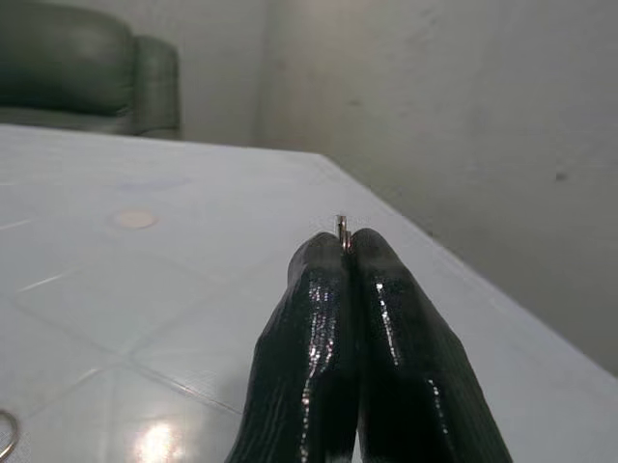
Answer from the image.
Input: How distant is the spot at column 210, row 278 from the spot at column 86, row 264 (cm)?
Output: 11 centimeters.
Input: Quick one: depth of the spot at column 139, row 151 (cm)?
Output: 85 centimeters.
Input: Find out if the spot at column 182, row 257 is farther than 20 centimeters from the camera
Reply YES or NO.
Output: YES.
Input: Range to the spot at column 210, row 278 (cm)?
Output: 35 centimeters.
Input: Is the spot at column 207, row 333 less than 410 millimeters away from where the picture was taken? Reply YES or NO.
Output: YES.
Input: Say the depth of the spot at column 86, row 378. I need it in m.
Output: 0.23 meters.
